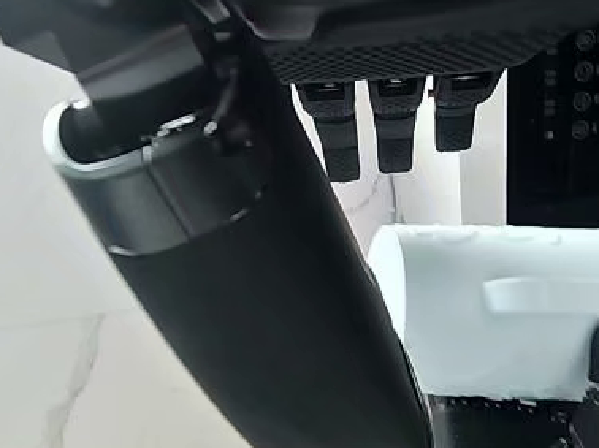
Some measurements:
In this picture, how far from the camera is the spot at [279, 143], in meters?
0.071

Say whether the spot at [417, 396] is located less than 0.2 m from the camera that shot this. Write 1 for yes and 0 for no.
1

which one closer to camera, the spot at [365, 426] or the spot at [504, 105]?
spot at [365, 426]

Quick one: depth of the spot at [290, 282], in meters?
0.076

